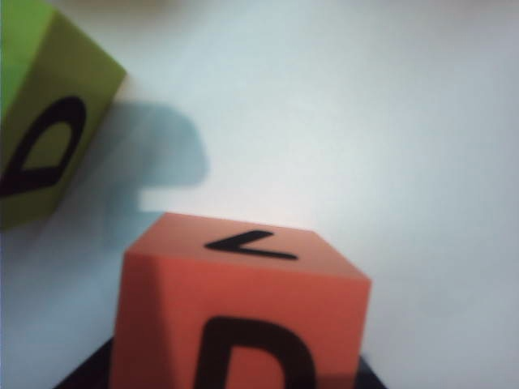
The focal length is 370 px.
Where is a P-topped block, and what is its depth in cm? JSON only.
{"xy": [231, 304], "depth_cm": 7.1}
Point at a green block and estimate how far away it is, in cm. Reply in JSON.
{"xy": [60, 80], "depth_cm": 7.5}
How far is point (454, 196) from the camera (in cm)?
13.1
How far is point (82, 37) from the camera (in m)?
0.076
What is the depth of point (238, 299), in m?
0.071
